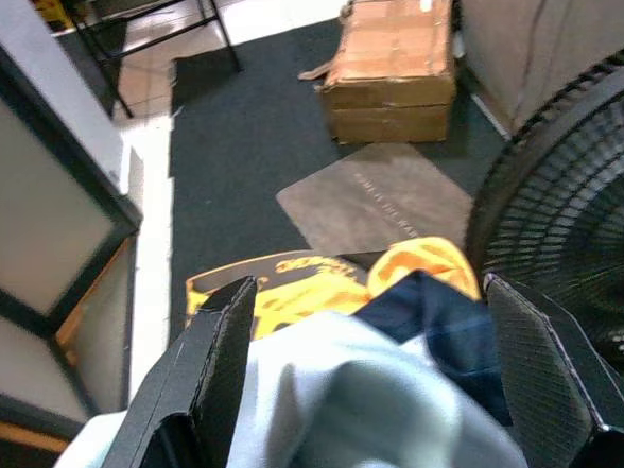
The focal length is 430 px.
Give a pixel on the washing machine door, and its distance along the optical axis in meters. I'd need a view that shows the washing machine door, and this one doesn't.
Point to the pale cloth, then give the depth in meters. (345, 406), 0.127 metres
